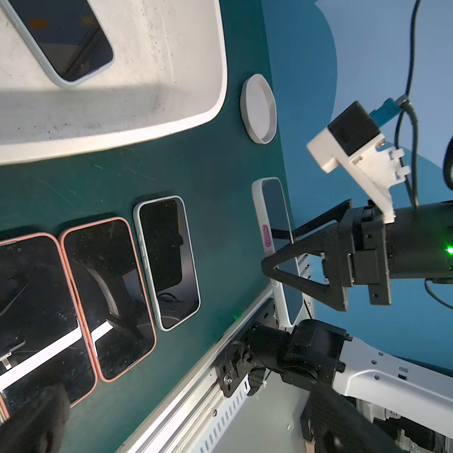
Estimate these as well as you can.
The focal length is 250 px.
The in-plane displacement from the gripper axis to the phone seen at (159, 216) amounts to 36 millimeters left and 25 millimeters down.
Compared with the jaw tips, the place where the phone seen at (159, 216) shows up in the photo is higher.
